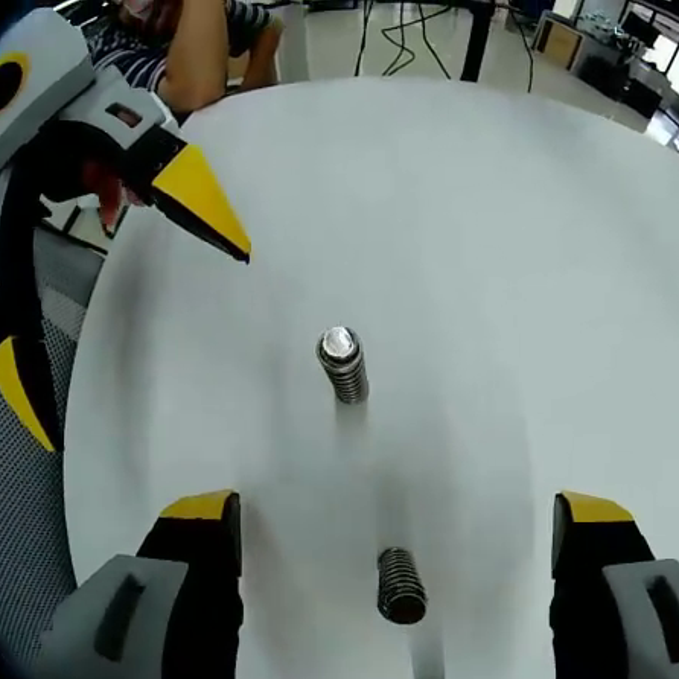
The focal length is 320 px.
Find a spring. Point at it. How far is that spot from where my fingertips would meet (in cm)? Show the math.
Where the fingertips would meet: pixel (394, 507), depth ≈ 12.5 cm
Spring: pixel (340, 347), depth ≈ 10.5 cm
Forward = object depth - fingertip depth = 10.5 - 12.5 = -2.0 cm
Right of the fingertips ≈ -1.9 cm
Down from the fingertips ≈ -6.6 cm
Total distance = √(forward² + right² + down²) = √((-2.0)² + (-1.9)² + (-6.6)²) = 7.2 cm
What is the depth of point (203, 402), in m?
0.151
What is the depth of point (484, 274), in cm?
18.6
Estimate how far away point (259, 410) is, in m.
0.151
